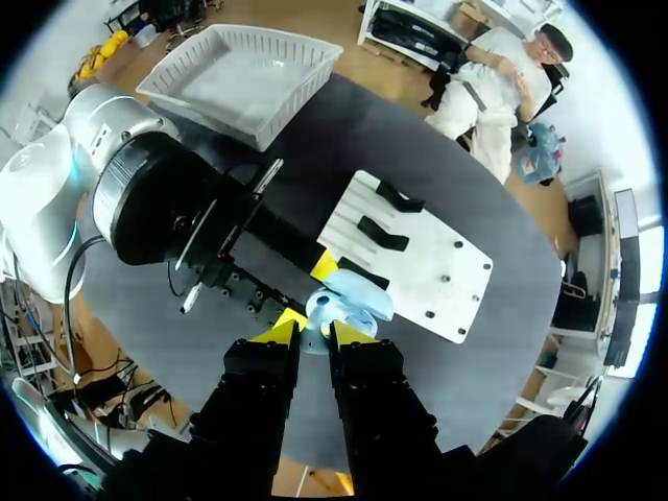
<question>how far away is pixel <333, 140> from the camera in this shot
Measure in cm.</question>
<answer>Around 32.4 centimeters</answer>
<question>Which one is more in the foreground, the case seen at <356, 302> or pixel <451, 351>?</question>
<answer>The case seen at <356, 302></answer>
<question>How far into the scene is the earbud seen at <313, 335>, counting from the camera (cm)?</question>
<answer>Around 11.5 centimeters</answer>
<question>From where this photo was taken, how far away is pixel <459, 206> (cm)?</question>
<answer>Around 32.8 centimeters</answer>
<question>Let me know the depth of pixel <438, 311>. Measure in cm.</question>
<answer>Around 29.7 centimeters</answer>
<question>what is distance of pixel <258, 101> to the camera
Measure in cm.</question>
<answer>Around 32.3 centimeters</answer>
